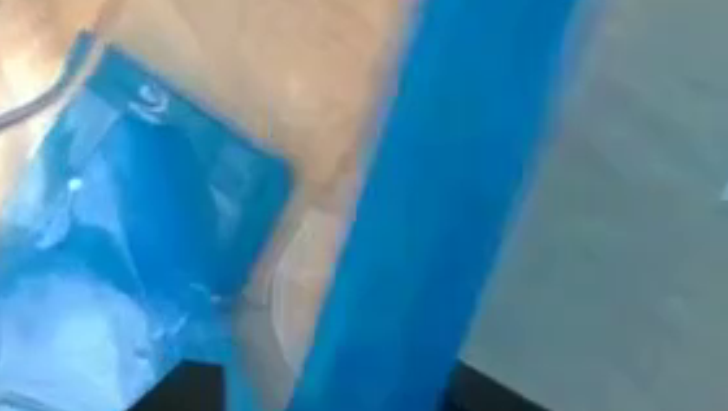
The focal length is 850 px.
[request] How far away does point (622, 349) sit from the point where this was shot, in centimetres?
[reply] 18.8cm
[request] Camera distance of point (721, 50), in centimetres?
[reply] 19.0cm
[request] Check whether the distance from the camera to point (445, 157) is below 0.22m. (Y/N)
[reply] Y
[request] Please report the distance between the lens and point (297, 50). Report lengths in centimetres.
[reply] 26.9cm
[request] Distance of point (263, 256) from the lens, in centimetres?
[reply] 25.8cm
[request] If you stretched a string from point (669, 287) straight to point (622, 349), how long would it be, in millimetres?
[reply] 16mm
